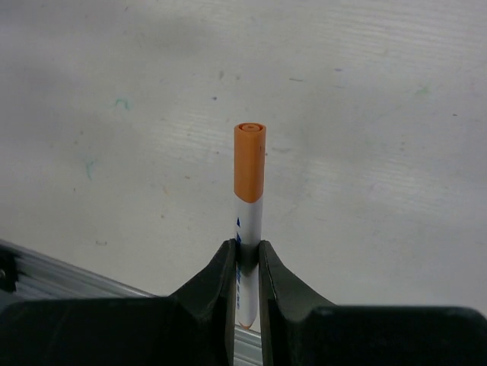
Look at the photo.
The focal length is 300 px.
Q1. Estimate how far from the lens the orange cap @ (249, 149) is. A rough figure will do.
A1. 0.11 m

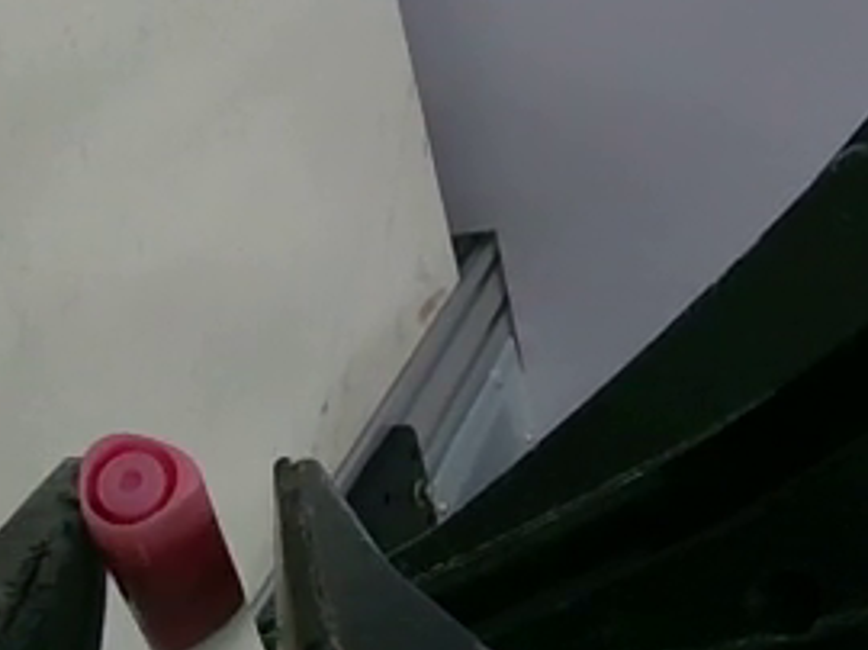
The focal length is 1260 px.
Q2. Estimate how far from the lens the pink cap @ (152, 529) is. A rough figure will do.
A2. 0.12 m

